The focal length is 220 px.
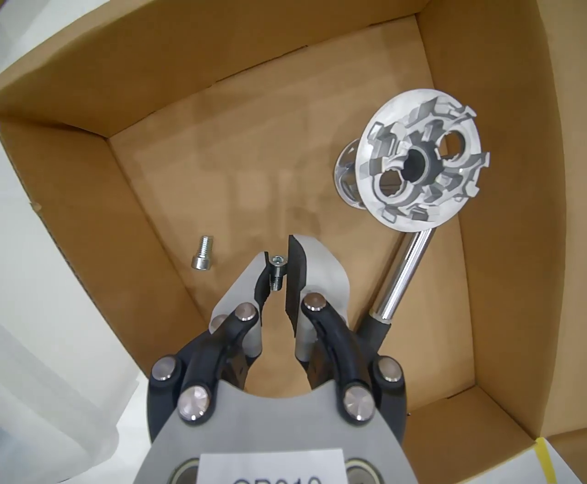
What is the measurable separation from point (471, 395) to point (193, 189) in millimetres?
305

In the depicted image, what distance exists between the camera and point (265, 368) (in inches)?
7.40

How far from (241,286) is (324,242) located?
81mm

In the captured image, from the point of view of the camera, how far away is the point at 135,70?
0.296 ft

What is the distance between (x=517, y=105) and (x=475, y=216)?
2.88 inches

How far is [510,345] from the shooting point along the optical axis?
15.4 cm

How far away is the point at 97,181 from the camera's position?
0.383 ft

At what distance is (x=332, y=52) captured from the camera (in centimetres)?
13.0

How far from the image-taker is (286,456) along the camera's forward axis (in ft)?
0.158

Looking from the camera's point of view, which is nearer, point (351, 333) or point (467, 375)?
point (351, 333)

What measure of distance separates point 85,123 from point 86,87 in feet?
0.105

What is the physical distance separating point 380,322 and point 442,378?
10.8 centimetres

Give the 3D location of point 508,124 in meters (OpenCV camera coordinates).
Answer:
(0.111, -0.060, 0.102)

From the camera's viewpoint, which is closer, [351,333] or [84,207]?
[351,333]

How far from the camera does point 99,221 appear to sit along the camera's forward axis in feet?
0.360

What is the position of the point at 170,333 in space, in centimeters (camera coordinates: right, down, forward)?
(-7.0, 5.4, 13.2)

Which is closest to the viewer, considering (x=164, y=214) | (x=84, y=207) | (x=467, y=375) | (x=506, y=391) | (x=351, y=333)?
(x=351, y=333)

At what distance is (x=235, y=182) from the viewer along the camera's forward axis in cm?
14.9

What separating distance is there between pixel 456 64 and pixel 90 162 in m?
0.210

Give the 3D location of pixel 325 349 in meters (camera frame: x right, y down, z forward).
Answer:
(0.012, 0.036, 0.075)

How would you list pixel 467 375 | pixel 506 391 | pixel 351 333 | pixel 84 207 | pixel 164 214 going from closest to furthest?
pixel 351 333, pixel 84 207, pixel 164 214, pixel 506 391, pixel 467 375

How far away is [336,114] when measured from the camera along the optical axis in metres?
0.141

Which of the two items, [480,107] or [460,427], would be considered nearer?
[480,107]
